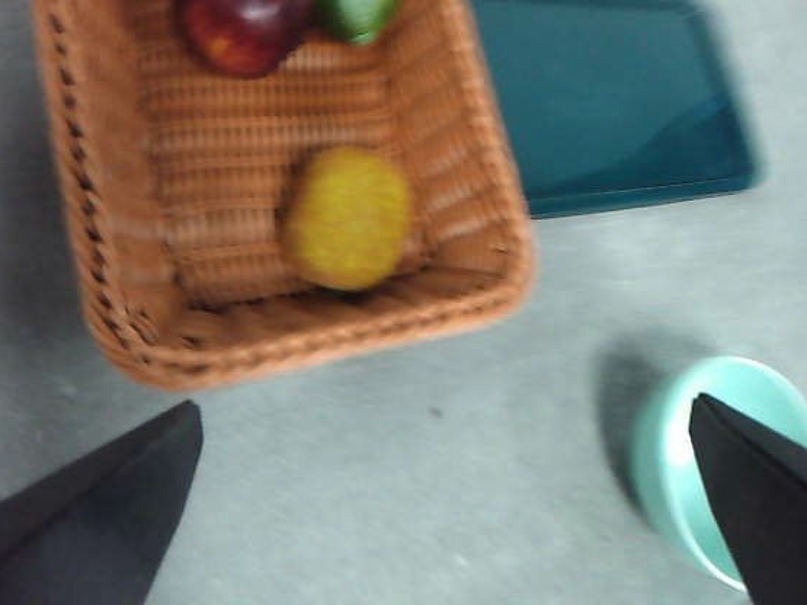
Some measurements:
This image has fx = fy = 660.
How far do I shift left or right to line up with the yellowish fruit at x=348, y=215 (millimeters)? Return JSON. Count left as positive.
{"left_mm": 47}
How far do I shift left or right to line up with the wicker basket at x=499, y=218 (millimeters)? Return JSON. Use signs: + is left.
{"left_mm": -24}
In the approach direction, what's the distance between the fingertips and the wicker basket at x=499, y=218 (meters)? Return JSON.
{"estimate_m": 0.210}
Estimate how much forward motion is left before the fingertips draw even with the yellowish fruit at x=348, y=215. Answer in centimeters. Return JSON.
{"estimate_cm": 18.2}
